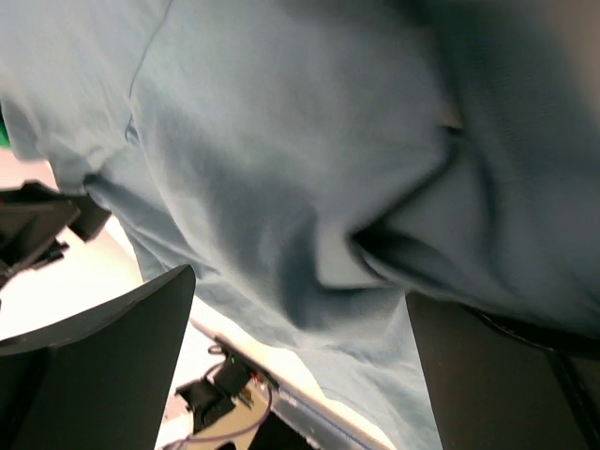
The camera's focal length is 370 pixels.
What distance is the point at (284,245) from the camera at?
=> Approximately 14.0cm.
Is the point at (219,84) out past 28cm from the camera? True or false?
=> False.
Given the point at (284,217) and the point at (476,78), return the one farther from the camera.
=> The point at (284,217).
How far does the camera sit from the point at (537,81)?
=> Approximately 7.0cm.
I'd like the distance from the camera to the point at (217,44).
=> Approximately 11.7cm.
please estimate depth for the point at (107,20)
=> Approximately 17.0cm.
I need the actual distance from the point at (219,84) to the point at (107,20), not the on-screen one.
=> Approximately 8.8cm.
